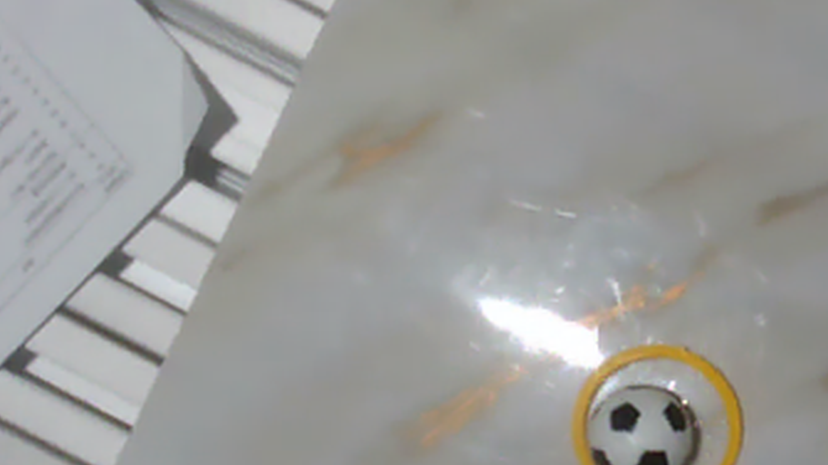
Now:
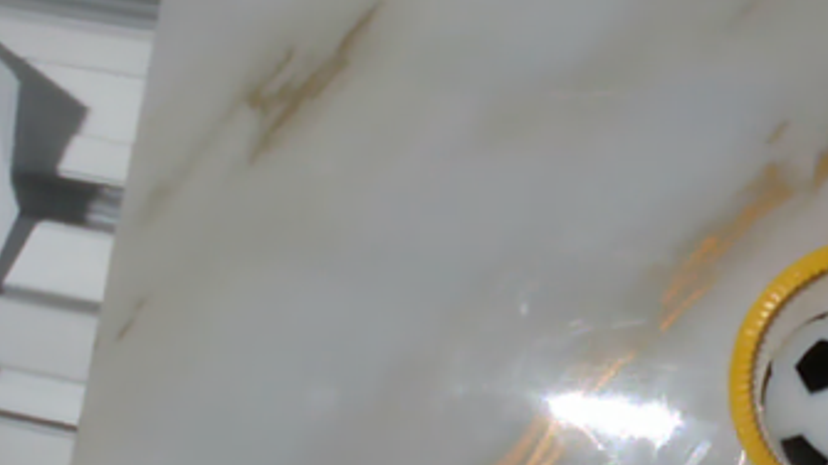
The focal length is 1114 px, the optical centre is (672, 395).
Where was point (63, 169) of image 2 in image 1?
[214, 152]
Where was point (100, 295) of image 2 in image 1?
[218, 239]
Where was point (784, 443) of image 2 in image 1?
[594, 450]
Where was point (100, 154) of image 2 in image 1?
[239, 150]
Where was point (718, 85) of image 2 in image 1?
[623, 229]
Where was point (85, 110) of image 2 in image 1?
[236, 119]
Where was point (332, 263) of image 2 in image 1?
[367, 263]
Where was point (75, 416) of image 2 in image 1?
[185, 307]
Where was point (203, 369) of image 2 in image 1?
[273, 303]
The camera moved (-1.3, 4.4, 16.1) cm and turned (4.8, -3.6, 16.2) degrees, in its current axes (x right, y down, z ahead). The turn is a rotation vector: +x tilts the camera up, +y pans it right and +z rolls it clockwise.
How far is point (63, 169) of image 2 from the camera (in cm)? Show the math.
Same point in image 1: (214, 152)
Lens distortion: small
Without the rotation = (214, 152) rotated by (-4.8, 3.6, -16.2) degrees = (262, 374)
Shift in y = 374 − 169 = 205 px
Pixels from centre = 374 − 395 = -21 px
Depth = (focal length × move down − pixels from centre × move ahead) ÷ shift = (1114 × 4.4 − (-21) × 16.1) ÷ 205 = (4901.6 − (-338.1)) ÷ 205 = 5239.7 ÷ 205 = 25.6 cm
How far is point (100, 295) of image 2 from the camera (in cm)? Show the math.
Same point in image 1: (218, 239)
Lens distortion: small
Without the rotation = (218, 239) rotated by (-4.8, 3.6, -16.2) degrees = (287, 454)
Shift in x = 287 − 100 = 187 px
Pixels from centre = 287 − 672 = -385 px
Depth = (focal length × move right − pixels from centre × move ahead) ÷ shift = (1114 × (-1.3) − (-385) × 16.1) ÷ 187 = (-1448.2 − (-6198.5)) ÷ 187 = 4750.3 ÷ 187 = 25.4 cm
